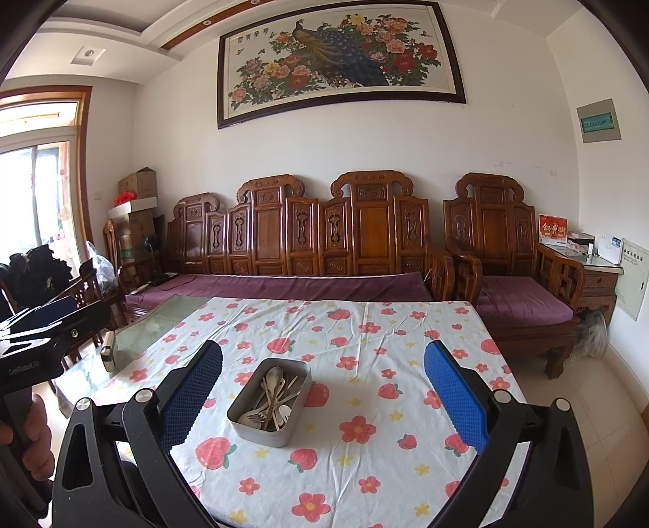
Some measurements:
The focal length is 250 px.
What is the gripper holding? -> The gripper isn't holding anything; its jaws are open and empty.
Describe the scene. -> A living room has a carved wooden bench and matching armchair with purple cushions, below a large framed picture of a peacock and flowers. In front is a table covered with a strawberry and flower print cloth, with a gray container of utensils on it. A bright glass door is on the left, and black gripper jaws with blue pads frame the view.
Of the utensils at pixel column 272, row 400 and the spot at pixel column 129, row 181, which lies nearer to the camera? Use a full sentence. -> Of the utensils at pixel column 272, row 400 and the spot at pixel column 129, row 181, the one in front from the camera's view is the utensils at pixel column 272, row 400.
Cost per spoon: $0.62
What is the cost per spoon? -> The cost per spoon is $0.62.
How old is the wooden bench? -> Can't tell from the photo.
